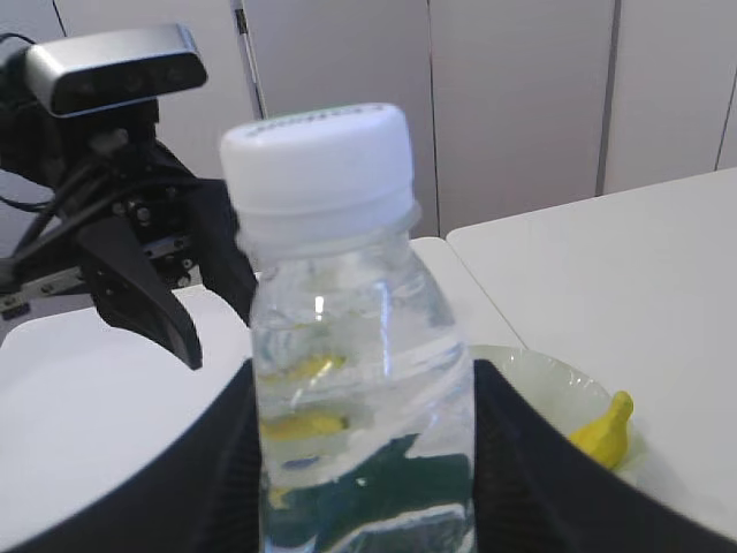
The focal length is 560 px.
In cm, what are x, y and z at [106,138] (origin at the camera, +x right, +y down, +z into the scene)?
(-12.5, -5.5, 26.9)

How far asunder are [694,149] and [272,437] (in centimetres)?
130.8

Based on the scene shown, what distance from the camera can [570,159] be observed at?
4.882 ft

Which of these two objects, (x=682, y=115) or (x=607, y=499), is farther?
(x=682, y=115)

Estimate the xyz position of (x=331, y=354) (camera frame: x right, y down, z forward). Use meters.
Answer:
(-0.007, 0.017, 0.095)

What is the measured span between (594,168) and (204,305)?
1138 mm

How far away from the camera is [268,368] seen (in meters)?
0.099

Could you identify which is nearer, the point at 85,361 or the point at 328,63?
the point at 85,361

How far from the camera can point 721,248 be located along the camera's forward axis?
76.5cm

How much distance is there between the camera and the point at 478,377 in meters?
0.105

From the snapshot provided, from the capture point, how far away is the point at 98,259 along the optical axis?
0.803 ft

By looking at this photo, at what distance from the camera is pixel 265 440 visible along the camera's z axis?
0.312 ft

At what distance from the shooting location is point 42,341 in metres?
0.751

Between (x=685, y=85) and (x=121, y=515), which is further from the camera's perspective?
(x=685, y=85)

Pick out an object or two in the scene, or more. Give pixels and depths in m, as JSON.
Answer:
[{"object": "white cap", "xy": [319, 157], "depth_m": 0.090}]

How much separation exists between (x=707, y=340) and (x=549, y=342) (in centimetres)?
16.5

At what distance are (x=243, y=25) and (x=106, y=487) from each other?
0.943 metres

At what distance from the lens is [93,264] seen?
25.0 centimetres
